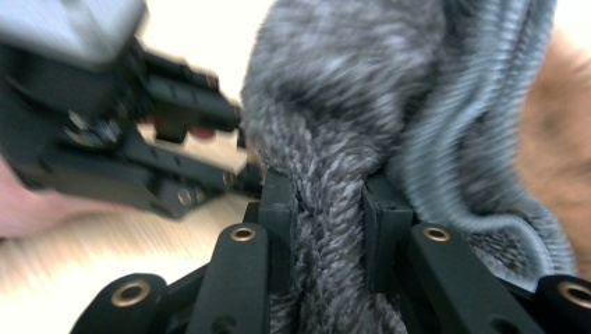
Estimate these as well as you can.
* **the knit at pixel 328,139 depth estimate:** 90 mm.
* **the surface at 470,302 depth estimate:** 52 mm.
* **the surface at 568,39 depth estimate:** 271 mm.
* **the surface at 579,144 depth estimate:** 224 mm.
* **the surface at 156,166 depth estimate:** 123 mm.
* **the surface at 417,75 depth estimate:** 83 mm.
